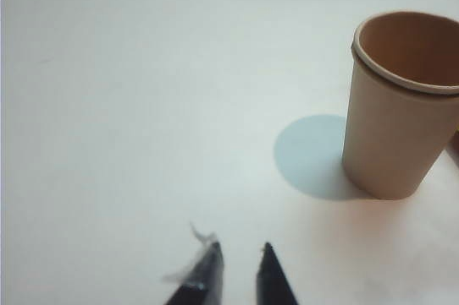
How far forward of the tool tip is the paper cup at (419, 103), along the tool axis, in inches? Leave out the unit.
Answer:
3.7
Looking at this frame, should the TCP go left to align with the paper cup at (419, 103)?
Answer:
no
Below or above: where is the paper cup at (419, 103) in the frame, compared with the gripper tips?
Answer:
above
